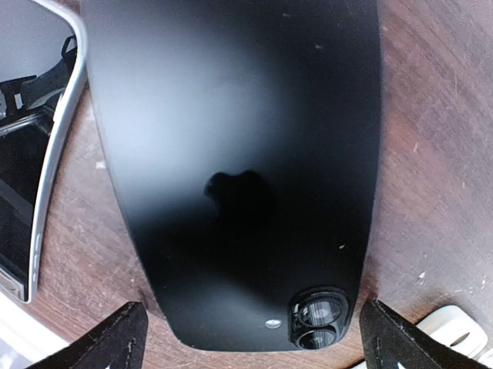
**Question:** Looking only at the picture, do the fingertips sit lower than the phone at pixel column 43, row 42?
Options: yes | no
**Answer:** yes

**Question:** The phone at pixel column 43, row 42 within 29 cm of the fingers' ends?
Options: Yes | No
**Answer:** Yes

